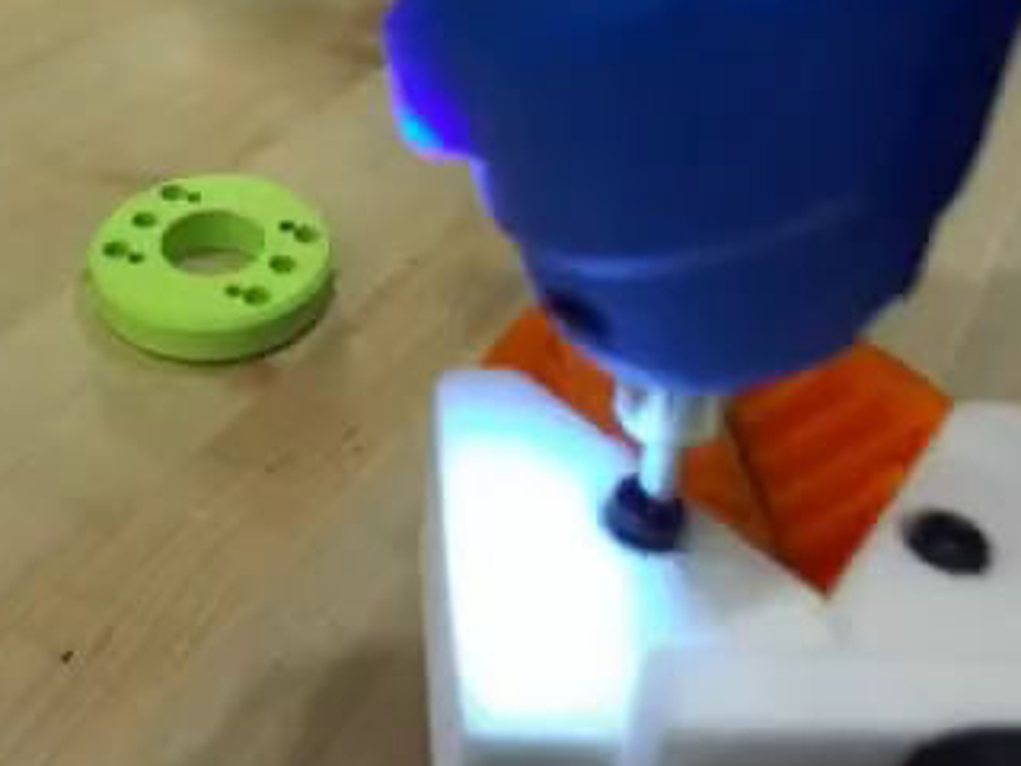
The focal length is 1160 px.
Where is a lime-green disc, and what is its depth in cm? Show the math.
Location: (212, 263)
Opposite edges: (87, 268), (333, 268)
Size in pixels = 333 − 87 = 246 px
Actual size ≈ 8.7 cm
Depth = focal length × actual size / size in pixels = 1160 × 8.7 / 246 = 41.0 cm
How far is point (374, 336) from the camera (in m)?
0.42
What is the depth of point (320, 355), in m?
0.41
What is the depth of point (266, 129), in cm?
52.1
